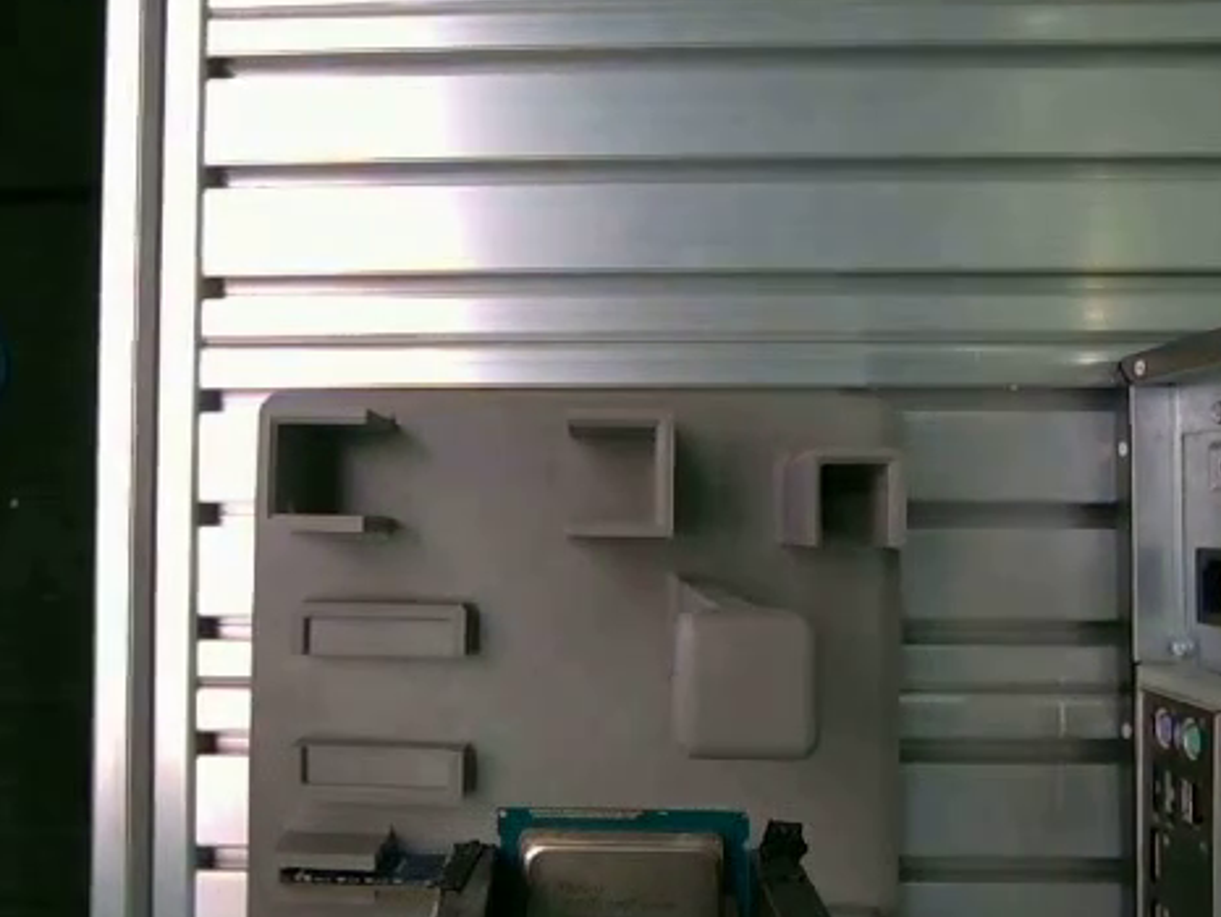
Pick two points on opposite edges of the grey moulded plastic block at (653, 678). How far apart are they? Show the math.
True span: about 21.9 cm
Edge pixels: (252, 678), (900, 678)
Span in the image = 900 - 252 = 648 px
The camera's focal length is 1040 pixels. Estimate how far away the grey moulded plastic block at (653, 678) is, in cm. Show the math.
Depth = focal length * true span / span in the image = 1040 * 21.9 / 648 = 35.1 cm
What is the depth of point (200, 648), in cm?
36.4
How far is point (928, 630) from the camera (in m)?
0.353
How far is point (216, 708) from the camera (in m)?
0.363
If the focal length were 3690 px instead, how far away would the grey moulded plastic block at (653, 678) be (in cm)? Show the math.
Depth = focal length * true span / span in the image = 3690 * 21.9 / 648 = 124.7 cm
